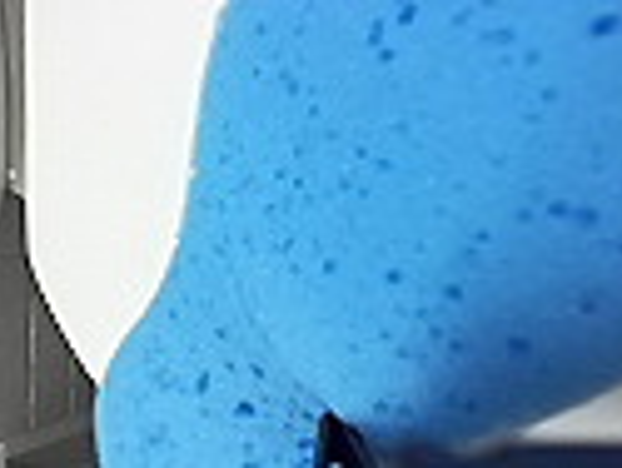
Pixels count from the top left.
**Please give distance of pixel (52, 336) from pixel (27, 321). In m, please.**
0.065 metres

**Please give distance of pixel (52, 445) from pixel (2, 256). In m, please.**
0.429 metres

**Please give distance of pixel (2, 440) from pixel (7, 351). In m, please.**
0.205 metres

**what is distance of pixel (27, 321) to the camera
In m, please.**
0.707 metres

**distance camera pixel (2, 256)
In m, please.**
0.633 metres

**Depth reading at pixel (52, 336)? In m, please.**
0.759 metres

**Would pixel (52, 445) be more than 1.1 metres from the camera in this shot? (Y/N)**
N

